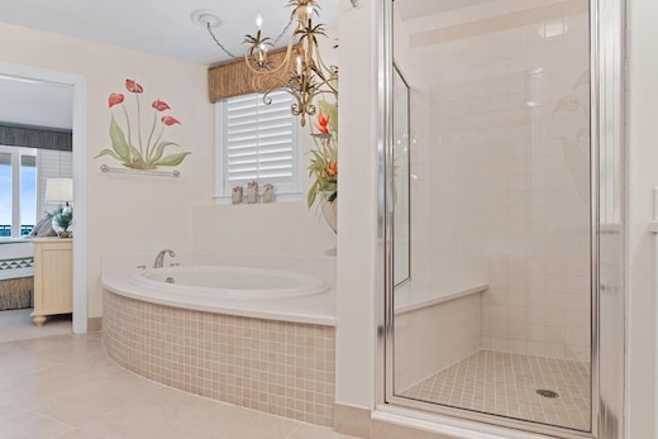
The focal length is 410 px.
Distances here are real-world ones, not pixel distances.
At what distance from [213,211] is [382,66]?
8.06ft

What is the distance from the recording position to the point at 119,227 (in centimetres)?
338

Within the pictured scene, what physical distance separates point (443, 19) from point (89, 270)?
10.00 feet

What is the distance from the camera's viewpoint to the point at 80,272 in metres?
3.22

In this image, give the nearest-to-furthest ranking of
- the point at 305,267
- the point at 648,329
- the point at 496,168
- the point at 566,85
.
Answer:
the point at 648,329, the point at 566,85, the point at 496,168, the point at 305,267

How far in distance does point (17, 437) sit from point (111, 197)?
2.12 meters

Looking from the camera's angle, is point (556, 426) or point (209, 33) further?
point (209, 33)

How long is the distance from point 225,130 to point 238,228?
979 mm

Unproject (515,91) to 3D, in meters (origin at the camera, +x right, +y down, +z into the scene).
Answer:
(0.87, -0.60, 1.97)

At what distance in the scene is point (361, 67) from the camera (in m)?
1.64

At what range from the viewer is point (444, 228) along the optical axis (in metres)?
1.98

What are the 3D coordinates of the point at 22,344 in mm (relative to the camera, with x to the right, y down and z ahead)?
(-2180, 890, 2892)

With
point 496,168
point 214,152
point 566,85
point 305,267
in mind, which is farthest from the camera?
point 214,152

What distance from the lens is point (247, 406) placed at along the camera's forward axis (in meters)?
1.83

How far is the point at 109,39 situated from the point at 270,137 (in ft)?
4.76

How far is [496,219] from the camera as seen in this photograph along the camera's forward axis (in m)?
2.03

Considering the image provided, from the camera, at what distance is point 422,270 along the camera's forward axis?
1940mm

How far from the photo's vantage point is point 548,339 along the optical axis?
1.86 meters

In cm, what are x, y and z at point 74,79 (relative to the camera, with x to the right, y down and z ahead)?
(-199, -109, 320)

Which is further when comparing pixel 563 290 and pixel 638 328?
pixel 563 290

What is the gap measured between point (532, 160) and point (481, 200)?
0.93 feet

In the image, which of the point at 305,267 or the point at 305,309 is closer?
the point at 305,309

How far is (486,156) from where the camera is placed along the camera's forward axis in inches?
81.6
